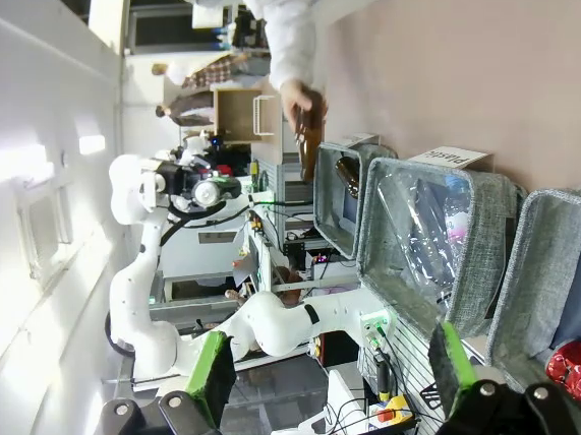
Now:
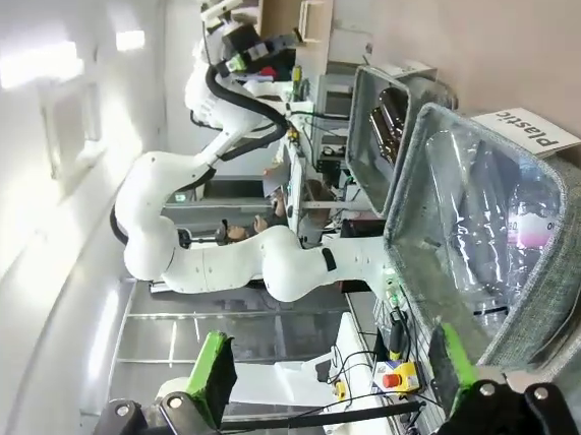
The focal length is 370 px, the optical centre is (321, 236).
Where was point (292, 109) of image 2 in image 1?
[254, 200]
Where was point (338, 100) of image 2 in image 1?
[296, 187]
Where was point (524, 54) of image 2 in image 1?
[439, 106]
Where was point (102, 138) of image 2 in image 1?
[73, 241]
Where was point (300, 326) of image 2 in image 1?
[285, 416]
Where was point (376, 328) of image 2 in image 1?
[363, 380]
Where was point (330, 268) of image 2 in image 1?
[314, 321]
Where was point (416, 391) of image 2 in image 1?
[410, 418]
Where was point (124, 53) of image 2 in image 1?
[88, 157]
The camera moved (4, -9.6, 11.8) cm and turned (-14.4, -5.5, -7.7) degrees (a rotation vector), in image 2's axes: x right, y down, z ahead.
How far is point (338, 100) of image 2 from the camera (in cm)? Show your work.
Same point in image 1: (296, 187)
Lens distortion: too large to triangulate
Estimated depth ≈ 224.1 cm
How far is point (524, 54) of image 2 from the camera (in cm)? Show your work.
Same point in image 1: (439, 106)
Lens distortion: too large to triangulate
Estimated depth ≈ 35.3 cm
